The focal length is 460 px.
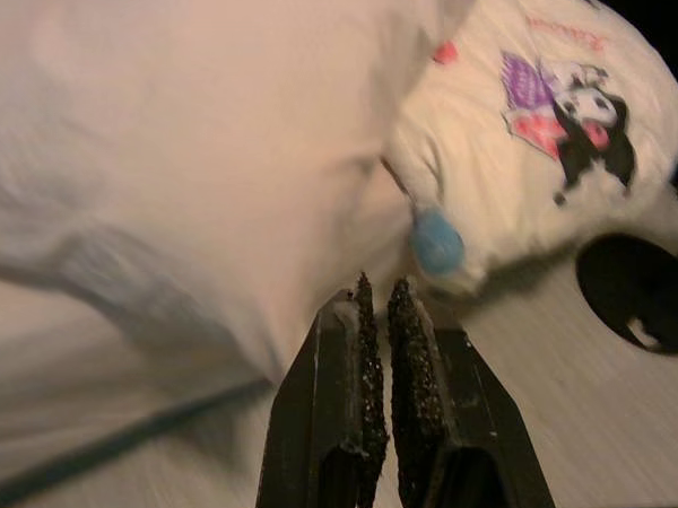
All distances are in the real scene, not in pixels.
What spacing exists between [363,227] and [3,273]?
360 mm

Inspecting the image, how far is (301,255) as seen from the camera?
1.242 ft

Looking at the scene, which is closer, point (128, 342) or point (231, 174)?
point (231, 174)

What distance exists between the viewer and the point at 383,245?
563mm

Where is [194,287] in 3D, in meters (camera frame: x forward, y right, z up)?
(0.369, -0.117, -0.027)

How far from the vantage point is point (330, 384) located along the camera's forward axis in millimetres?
75

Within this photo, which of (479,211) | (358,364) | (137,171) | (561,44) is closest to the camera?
(358,364)

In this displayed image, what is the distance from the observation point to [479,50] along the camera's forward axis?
69.4 centimetres

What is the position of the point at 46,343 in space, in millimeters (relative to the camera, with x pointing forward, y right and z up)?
(423, -274, -84)

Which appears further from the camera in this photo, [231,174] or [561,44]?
[561,44]

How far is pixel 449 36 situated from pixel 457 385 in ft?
2.368

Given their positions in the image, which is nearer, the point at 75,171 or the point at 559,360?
the point at 75,171

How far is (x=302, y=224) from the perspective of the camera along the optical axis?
38.3 centimetres

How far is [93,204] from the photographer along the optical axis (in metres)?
0.373

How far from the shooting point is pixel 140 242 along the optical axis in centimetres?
36.9

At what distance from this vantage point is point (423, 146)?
1.862 feet

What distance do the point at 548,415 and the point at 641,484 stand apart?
0.628 feet

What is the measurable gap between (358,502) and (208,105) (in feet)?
1.257

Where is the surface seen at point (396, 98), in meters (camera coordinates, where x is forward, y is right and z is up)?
(0.506, 0.064, 0.174)

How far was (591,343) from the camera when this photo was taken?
976 mm

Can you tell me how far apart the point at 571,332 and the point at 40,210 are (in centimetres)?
98.7

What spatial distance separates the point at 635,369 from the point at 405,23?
860 millimetres

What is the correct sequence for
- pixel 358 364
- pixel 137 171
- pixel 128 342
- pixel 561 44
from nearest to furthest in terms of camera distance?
pixel 358 364, pixel 137 171, pixel 128 342, pixel 561 44
